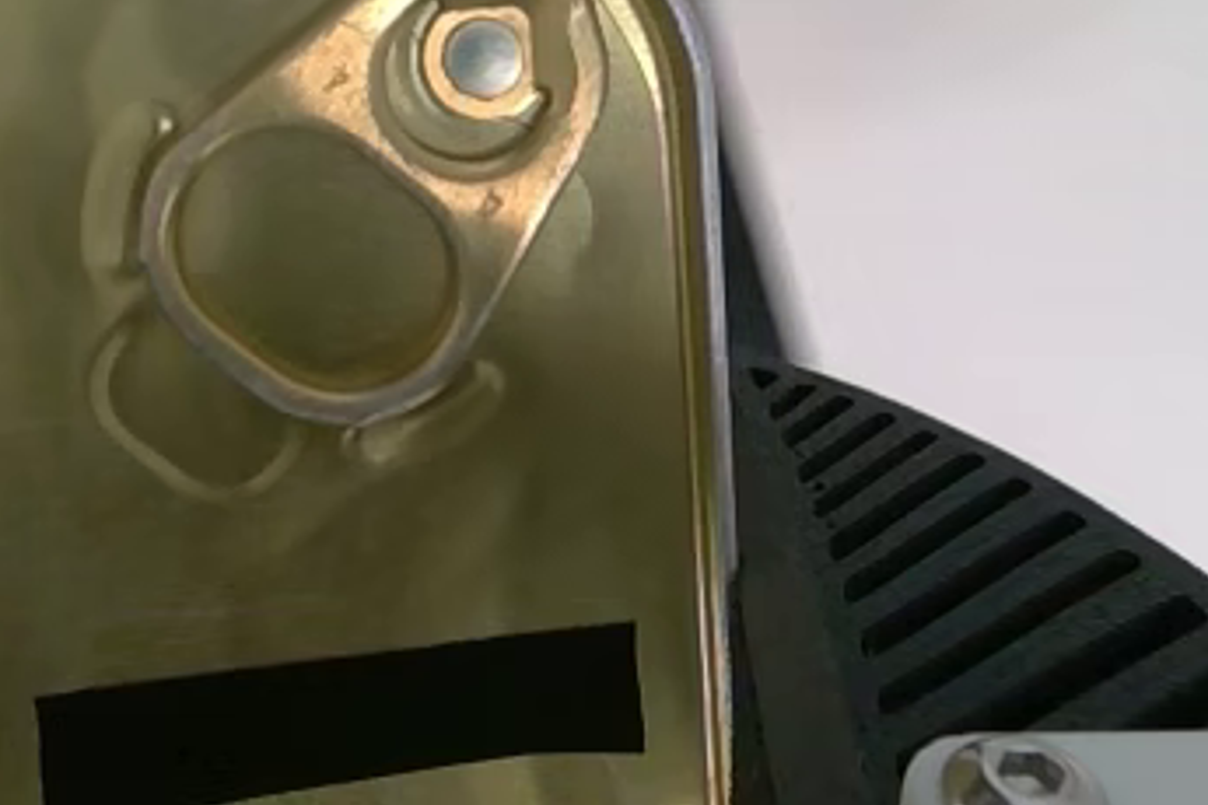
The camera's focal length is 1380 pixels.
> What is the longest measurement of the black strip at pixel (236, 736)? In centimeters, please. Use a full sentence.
At full length, the black strip at pixel (236, 736) measures close to 3.8 centimeters.
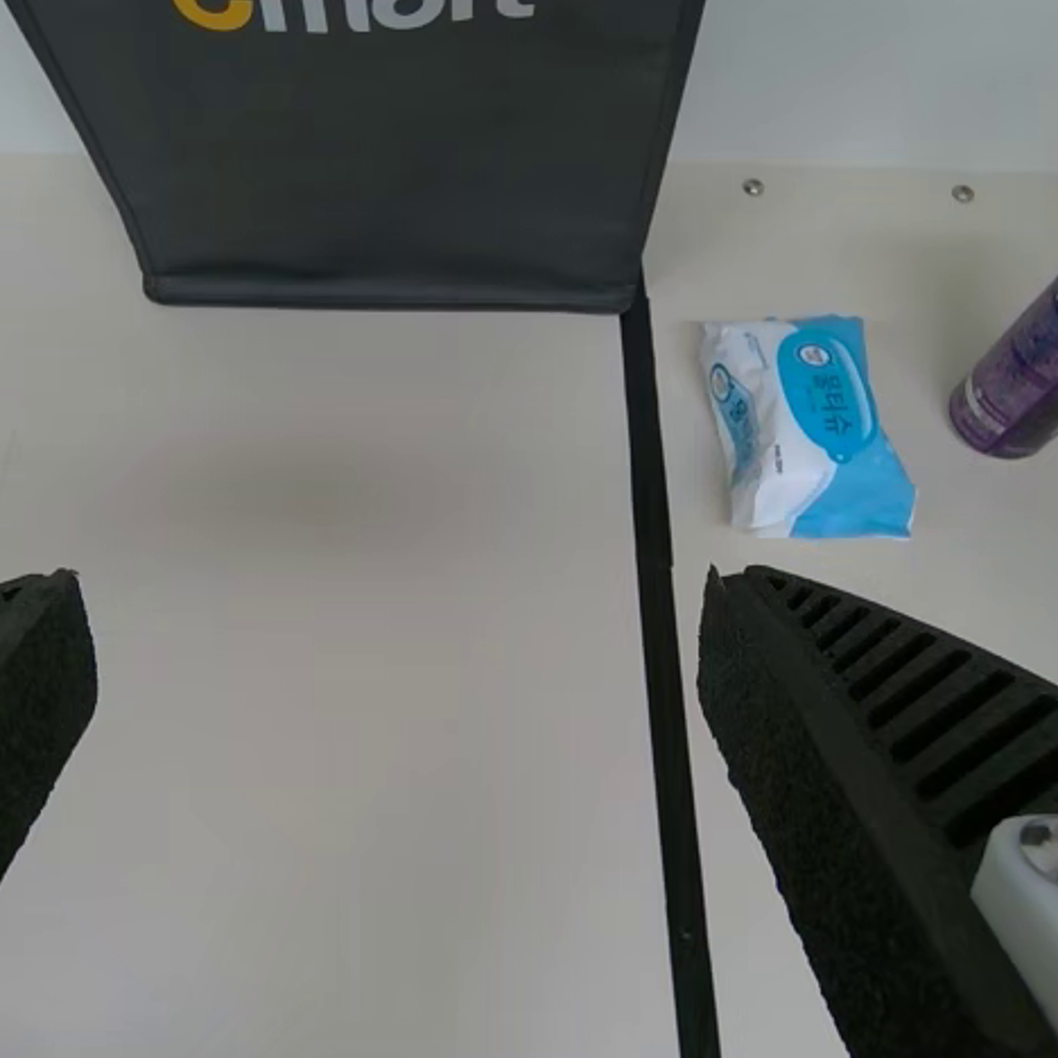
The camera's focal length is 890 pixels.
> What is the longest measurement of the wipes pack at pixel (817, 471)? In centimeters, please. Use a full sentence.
At full length, the wipes pack at pixel (817, 471) measures close to 11.8 centimeters.
